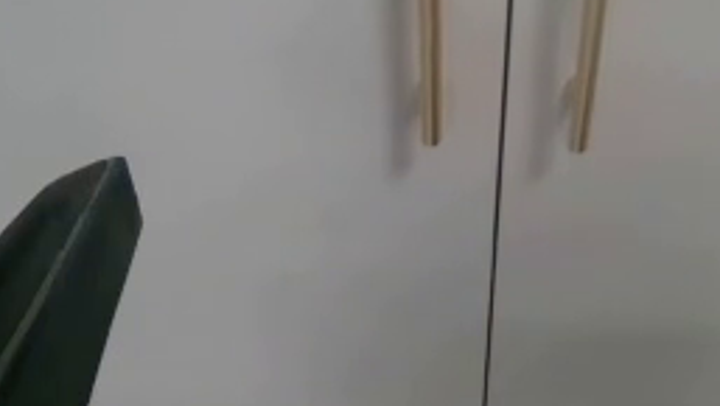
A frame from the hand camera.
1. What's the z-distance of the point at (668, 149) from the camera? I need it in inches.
20.0
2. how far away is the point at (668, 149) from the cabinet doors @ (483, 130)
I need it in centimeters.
10.6
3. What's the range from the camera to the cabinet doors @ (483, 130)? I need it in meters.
0.510
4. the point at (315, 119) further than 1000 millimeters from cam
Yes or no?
No
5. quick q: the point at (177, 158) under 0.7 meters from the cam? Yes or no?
Yes
